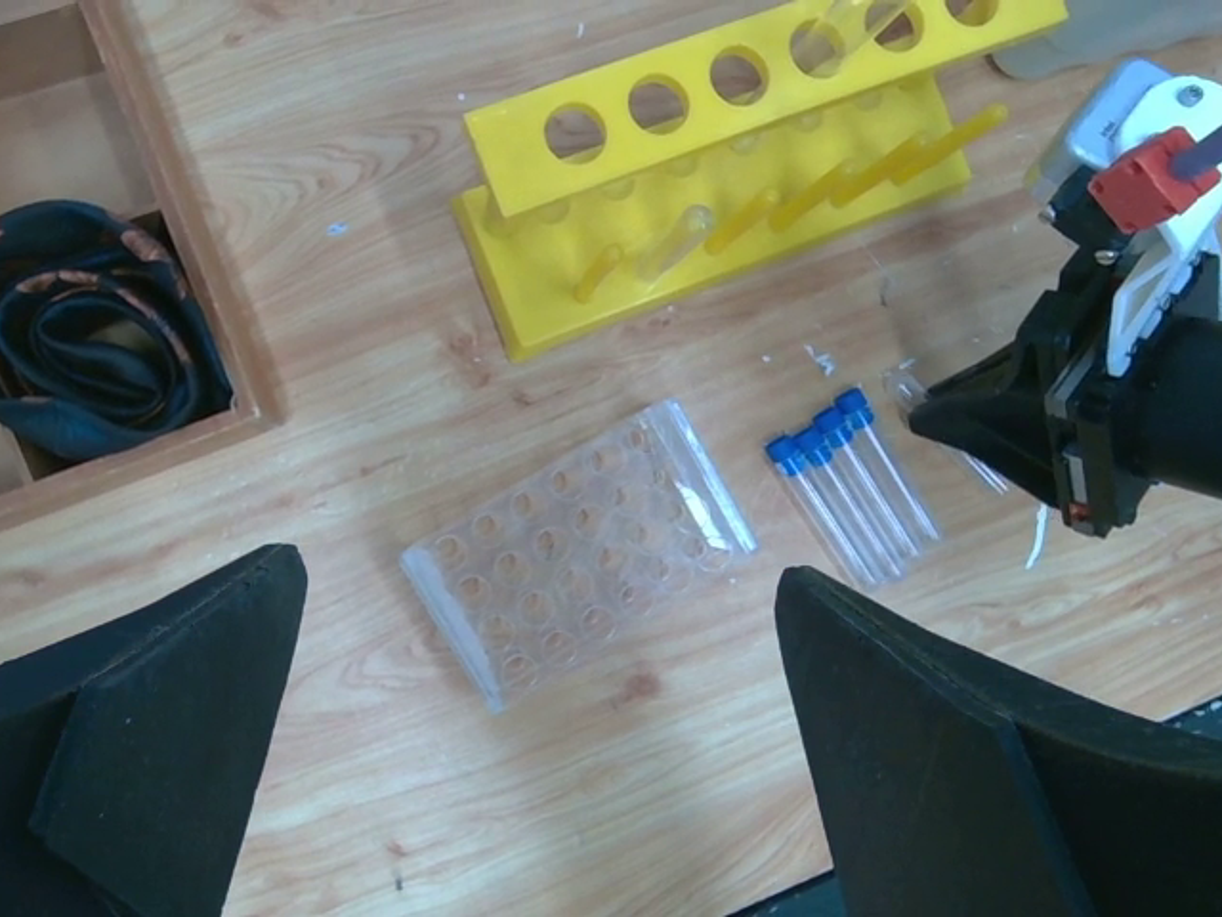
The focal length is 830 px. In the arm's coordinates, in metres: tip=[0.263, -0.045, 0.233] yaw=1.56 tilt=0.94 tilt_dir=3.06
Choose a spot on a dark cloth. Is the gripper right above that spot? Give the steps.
Dark cloth: pixel (67, 333)
Where the gripper would land: (493, 537)
Error right in the image ~ -0.162 m
Error up in the image ~ 0.073 m
Image right, in the arm's axes = (cos(yaw), sin(yaw)) = (cos(1.56), sin(1.56)) = (0.011, 1.000)
Image up, in the arm's axes = (-sin(yaw), cos(yaw)) = (-1.000, 0.011)
Move = error right * image right + error up * image up = -0.162 * (0.011, 1.000) + 0.073 * (-1.000, 0.011) = (-0.075, -0.161) m
New position = tip + move = (0.263, -0.045) + (-0.075, -0.161) = (0.188, -0.206) m
Length of the move = sqrt((-0.075)**2 + (-0.161)**2) = 0.178 m
Lined up (within 0.02 m)? 0.178 >= 0.02, so no
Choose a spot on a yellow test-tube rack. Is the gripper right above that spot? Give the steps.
Yellow test-tube rack: pixel (611, 224)
Where the gripper would land: (493, 537)
Error right in the image ~ 0.049 m
Error up in the image ~ 0.139 m
Image right, in the arm's axes = (cos(yaw), sin(yaw)) = (cos(1.56), sin(1.56)) = (0.011, 1.000)
Image up, in the arm's axes = (-sin(yaw), cos(yaw)) = (-1.000, 0.011)
Move = error right * image right + error up * image up = 0.049 * (0.011, 1.000) + 0.139 * (-1.000, 0.011) = (-0.138, 0.051) m
New position = tip + move = (0.263, -0.045) + (-0.138, 0.051) = (0.125, 0.006) m
Length of the move = sqrt((-0.138)**2 + 0.051**2) = 0.147 m
Lined up (within 0.02 m)? 0.147 >= 0.02, so no
